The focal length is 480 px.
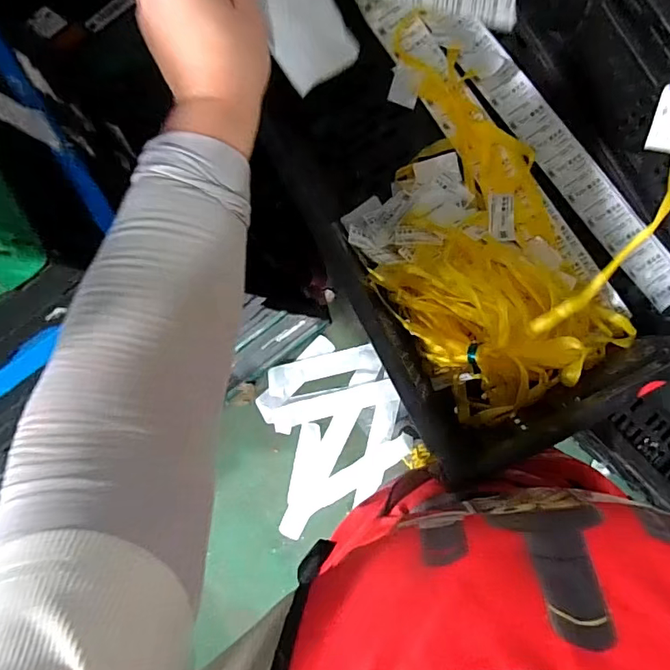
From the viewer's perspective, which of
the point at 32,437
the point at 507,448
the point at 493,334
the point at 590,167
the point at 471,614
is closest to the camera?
the point at 471,614

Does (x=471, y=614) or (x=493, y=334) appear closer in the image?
(x=471, y=614)

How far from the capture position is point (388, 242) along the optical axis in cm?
59.4

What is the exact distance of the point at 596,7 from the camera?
455 millimetres

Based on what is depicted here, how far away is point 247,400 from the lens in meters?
1.307

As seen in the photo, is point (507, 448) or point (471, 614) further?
point (507, 448)

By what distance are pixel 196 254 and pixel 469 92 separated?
20.12 inches

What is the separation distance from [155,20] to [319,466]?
3.725ft

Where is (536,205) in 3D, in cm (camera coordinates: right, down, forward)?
(26.6, -17.1, 58.6)

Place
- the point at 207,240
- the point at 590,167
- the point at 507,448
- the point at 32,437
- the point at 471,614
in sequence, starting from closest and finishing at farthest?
1. the point at 471,614
2. the point at 32,437
3. the point at 207,240
4. the point at 507,448
5. the point at 590,167

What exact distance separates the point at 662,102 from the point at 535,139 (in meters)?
0.295

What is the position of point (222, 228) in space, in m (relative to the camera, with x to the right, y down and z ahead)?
(-0.062, -0.062, 0.277)

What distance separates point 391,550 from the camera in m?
0.237

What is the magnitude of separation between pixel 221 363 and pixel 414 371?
1.081ft

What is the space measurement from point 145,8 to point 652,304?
1.969 feet

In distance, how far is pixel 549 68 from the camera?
23.39 inches

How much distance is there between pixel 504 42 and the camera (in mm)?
596

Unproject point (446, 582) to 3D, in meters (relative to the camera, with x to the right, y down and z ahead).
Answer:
(0.049, 0.104, 0.205)

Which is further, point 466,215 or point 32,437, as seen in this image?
point 466,215

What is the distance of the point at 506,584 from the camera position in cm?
19.4

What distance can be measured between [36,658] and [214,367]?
143 mm

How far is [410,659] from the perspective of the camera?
180mm

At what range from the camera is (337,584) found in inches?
9.36
